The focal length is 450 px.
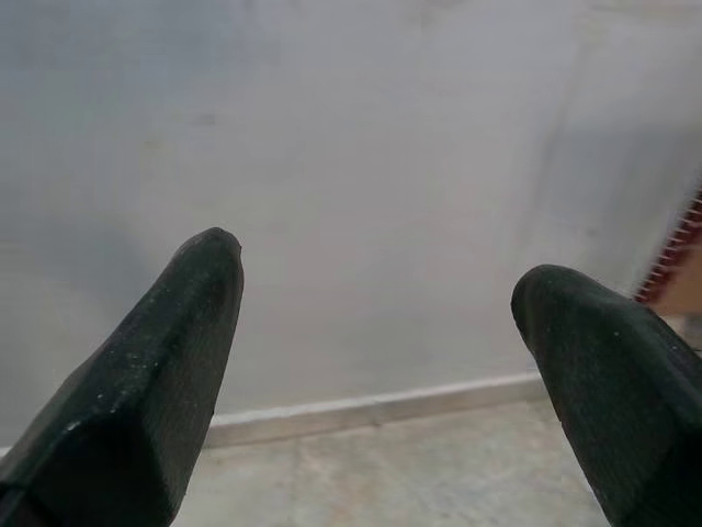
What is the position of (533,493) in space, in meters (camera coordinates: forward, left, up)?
(0.853, -0.353, -0.453)

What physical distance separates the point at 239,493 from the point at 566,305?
2.969 feet

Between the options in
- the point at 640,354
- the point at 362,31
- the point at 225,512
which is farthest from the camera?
the point at 225,512

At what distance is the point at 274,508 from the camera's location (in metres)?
0.818

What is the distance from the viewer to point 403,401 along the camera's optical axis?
3.021 feet

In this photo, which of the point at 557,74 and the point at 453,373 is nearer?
the point at 557,74

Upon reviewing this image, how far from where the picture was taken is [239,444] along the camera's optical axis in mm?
899

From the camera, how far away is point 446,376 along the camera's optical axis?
915 millimetres

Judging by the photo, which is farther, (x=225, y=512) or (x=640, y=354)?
(x=225, y=512)

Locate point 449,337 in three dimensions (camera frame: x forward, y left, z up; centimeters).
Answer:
(84.2, -18.6, -14.9)

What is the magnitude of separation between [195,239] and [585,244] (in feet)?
2.729

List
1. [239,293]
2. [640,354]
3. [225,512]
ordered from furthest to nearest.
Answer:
[225,512] → [239,293] → [640,354]

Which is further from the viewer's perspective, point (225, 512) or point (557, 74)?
point (225, 512)

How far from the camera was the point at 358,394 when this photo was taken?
2.947 feet

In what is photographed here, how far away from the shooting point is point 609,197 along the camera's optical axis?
754 mm

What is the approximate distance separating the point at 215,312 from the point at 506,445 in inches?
38.88

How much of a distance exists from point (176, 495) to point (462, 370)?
0.904 m

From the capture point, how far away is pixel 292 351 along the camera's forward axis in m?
0.790

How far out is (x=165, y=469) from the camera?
0.210 ft

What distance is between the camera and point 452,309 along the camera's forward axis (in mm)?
800

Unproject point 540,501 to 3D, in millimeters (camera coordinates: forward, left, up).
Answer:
(843, -362, -463)

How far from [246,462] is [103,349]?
3.016 feet

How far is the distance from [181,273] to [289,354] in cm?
73.4
